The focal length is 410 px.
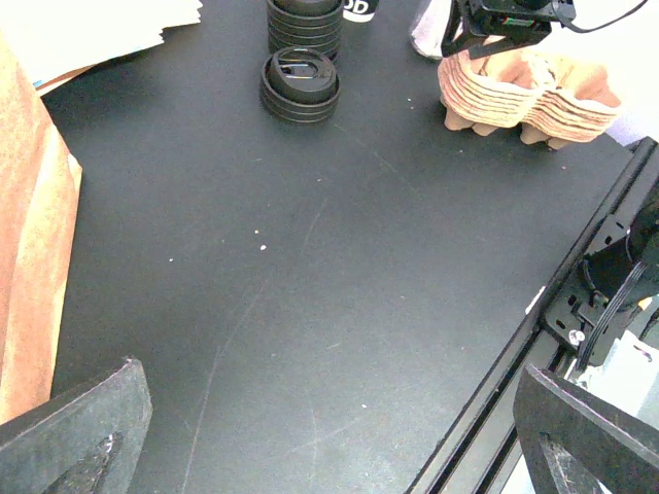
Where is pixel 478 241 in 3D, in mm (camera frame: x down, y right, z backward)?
(-9, 158, -431)

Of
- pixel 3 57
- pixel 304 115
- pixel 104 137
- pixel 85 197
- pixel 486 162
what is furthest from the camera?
pixel 486 162

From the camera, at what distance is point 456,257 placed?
0.41 meters

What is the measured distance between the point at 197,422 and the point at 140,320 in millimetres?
91

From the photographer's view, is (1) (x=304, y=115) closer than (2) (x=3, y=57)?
No

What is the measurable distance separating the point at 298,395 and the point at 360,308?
0.09 m

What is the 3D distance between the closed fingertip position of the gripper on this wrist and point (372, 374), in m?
0.26

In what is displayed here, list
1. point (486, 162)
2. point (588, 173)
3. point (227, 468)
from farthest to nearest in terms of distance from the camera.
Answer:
point (588, 173) → point (486, 162) → point (227, 468)

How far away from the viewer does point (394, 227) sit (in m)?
0.41

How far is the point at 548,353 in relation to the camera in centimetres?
38.8

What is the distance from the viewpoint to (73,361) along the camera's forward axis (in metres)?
0.29

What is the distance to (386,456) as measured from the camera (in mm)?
312

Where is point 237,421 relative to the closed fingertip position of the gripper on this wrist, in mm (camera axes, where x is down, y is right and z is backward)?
(95, -71, -204)

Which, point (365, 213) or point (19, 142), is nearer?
point (19, 142)

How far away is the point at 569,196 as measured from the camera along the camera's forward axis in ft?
1.64

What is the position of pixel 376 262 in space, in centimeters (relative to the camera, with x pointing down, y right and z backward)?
(1.3, 4.3, -39.0)

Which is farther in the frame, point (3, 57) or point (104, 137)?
point (104, 137)

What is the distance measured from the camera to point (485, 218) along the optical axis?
0.45m

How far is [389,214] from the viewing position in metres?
0.42

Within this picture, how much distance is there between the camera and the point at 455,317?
383mm

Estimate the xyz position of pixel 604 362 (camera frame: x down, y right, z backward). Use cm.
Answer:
(11.2, 27.1, -39.5)

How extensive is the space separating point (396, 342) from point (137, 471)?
0.22 m

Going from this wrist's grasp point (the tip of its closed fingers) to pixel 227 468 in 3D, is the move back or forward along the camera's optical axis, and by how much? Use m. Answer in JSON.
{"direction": "forward", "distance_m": 0.188}

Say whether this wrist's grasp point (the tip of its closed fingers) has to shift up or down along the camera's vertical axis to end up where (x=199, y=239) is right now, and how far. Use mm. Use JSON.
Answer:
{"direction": "up", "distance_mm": 43}

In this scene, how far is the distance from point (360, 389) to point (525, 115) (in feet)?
1.20

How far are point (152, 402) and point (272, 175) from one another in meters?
0.23

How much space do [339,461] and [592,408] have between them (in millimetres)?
271
